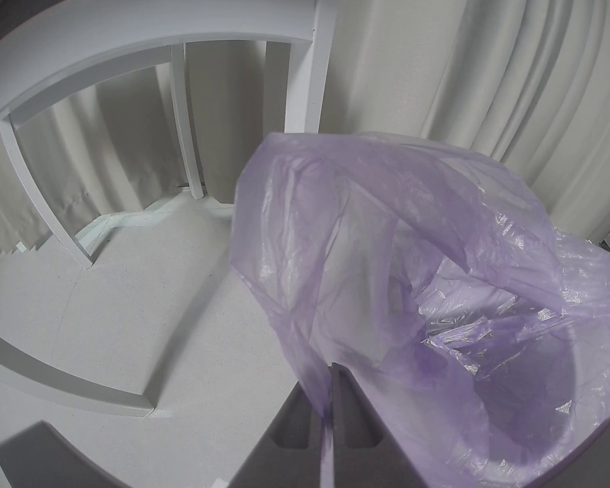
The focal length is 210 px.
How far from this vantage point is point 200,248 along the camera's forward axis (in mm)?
425

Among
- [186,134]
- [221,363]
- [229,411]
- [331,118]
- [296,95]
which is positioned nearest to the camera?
[296,95]

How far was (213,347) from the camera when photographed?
0.291m

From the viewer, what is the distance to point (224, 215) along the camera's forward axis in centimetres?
50.2

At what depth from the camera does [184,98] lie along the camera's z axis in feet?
1.153

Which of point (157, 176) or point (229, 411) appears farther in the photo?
point (157, 176)

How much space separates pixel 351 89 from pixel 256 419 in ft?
1.769

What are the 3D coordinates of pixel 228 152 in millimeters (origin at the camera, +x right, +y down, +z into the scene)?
(-161, -191, 407)

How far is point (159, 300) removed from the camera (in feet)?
1.089

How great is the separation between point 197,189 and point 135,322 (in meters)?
0.355

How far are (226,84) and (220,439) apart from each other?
0.556 meters

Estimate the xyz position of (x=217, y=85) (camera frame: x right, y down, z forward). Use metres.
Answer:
(-0.161, -0.286, 0.310)

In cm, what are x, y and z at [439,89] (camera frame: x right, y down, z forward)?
(25.4, -31.0, 30.3)

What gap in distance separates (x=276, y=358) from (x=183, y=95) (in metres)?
0.527

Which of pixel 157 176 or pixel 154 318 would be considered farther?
pixel 157 176

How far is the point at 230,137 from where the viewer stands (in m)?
0.386

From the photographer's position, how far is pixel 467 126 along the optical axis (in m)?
0.286

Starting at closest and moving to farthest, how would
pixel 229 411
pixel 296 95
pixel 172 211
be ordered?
pixel 296 95 < pixel 229 411 < pixel 172 211

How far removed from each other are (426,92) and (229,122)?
13.78 inches

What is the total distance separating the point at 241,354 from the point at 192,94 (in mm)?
482

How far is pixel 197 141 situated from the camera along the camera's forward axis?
1.330 feet

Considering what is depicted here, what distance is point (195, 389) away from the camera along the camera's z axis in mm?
243

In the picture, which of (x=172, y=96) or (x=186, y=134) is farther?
(x=186, y=134)
